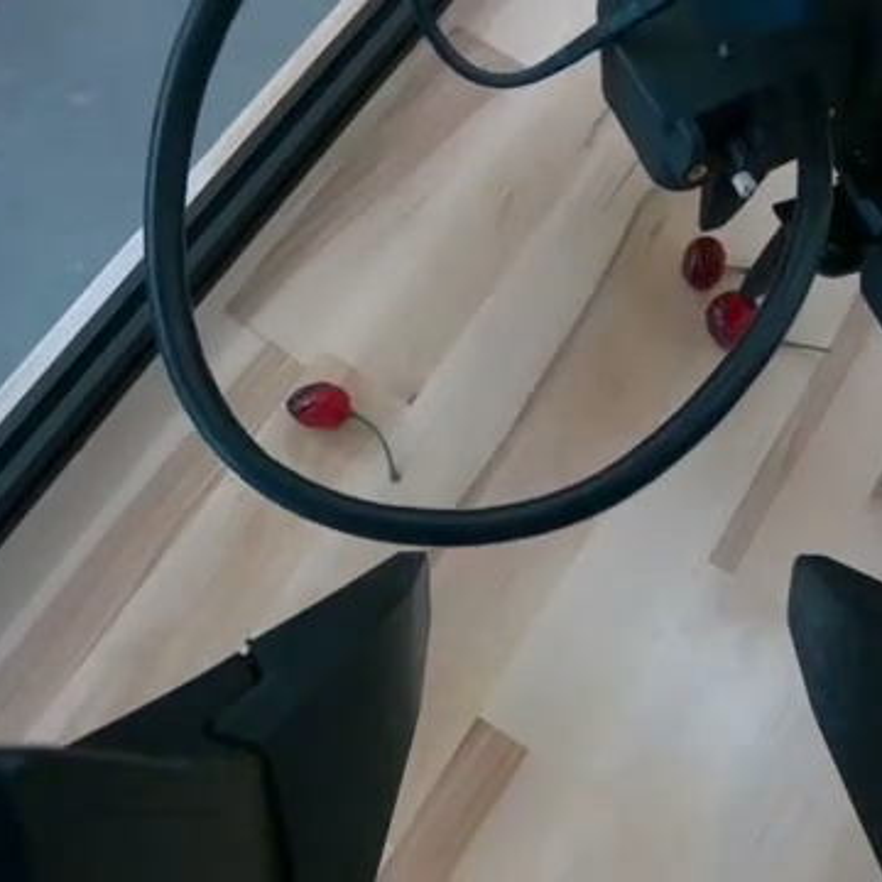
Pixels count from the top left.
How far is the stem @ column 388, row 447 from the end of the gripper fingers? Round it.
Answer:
About 22 centimetres from the stem @ column 388, row 447.
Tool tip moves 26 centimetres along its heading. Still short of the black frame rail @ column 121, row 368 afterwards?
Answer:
No.
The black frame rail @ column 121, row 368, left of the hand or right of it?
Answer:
Left, judging by the image.
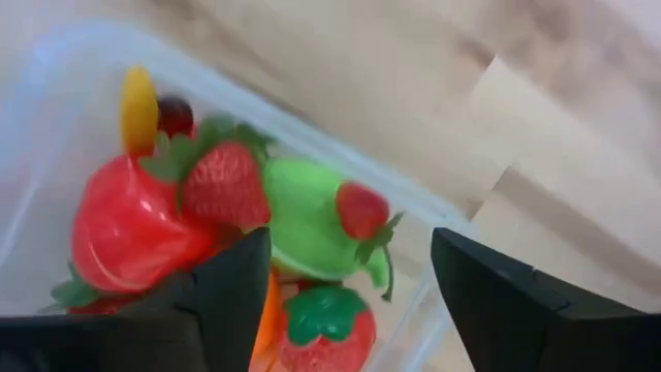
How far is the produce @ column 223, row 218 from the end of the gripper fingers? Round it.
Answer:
About 6 centimetres from the produce @ column 223, row 218.
